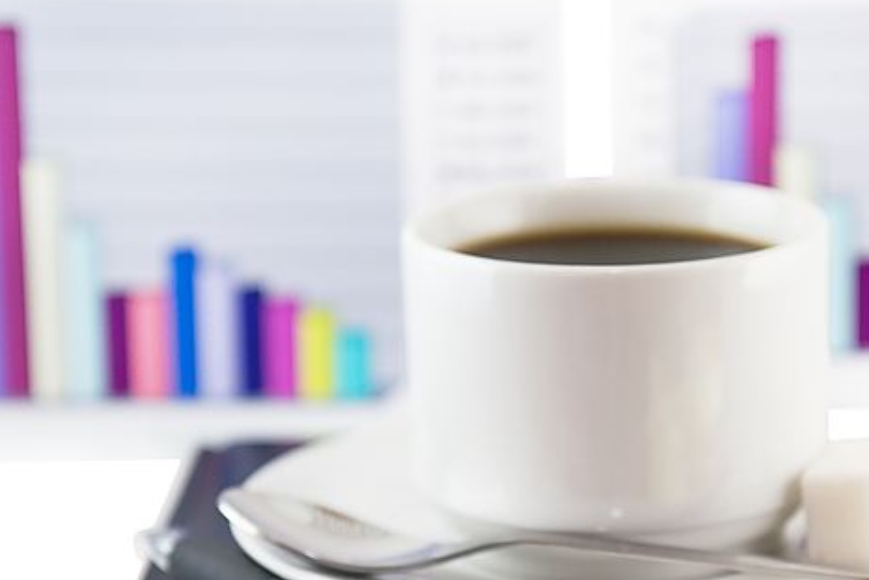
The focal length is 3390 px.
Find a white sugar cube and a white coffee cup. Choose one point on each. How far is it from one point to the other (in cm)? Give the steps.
White sugar cube: pixel (866, 502), depth ≈ 61.1 cm
White coffee cup: pixel (618, 362), depth ≈ 60.6 cm
Gap across the image ≈ 5.1 cm
Depth gap = 61.1 - 60.6 = 0.5 cm
Distance = √(gap across the image² + depth gap²) = √(5.1² + 0.5²) = 5.1 cm
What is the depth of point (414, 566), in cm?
61.8
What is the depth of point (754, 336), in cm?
61.4
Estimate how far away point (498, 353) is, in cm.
61.2
